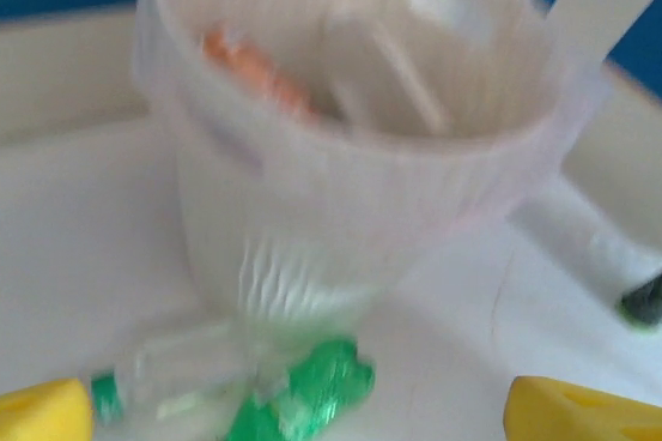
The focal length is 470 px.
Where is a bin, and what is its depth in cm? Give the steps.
Position in the image: (360, 216)
Edges: (166, 130), (581, 130)
Size in pixels = 581 - 166 = 415 px
Actual size ≈ 23.5 cm
Depth = focal length · actual size / size in pixels = 470 · 23.5 / 415 = 26.6 cm
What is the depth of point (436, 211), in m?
0.258
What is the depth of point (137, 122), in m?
0.603
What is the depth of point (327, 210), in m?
0.252
